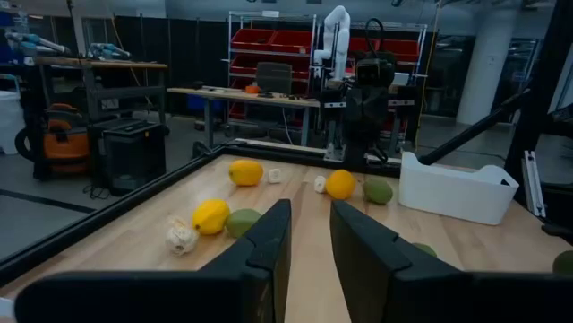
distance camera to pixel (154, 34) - 393 cm
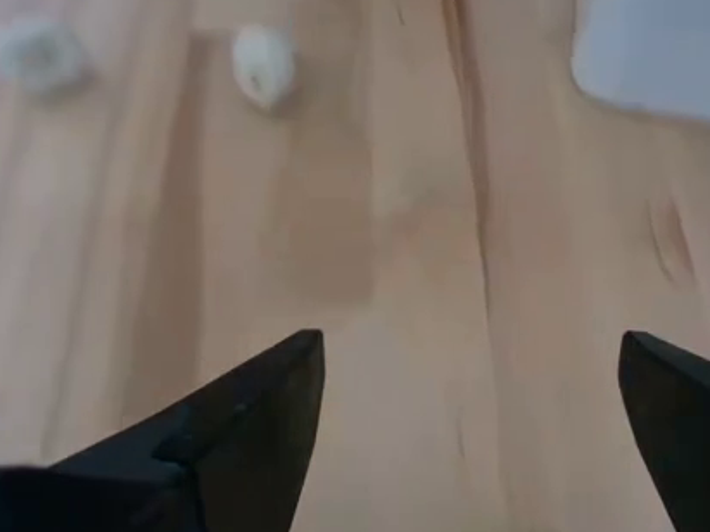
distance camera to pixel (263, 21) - 30 cm
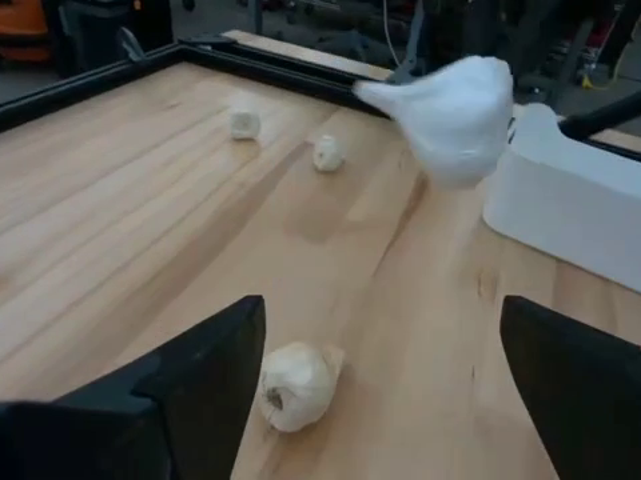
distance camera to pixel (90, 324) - 27 cm
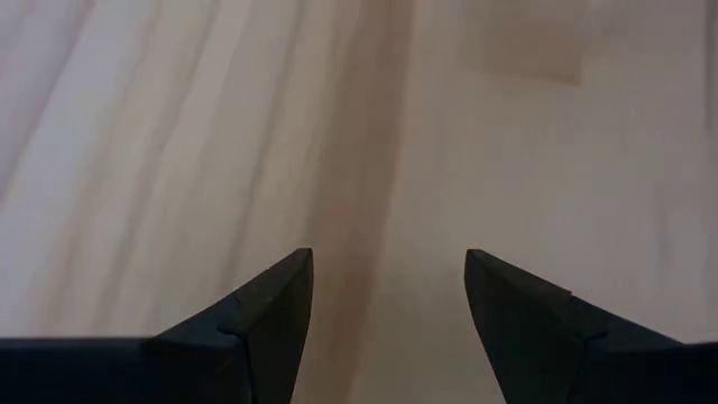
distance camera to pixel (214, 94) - 14 cm
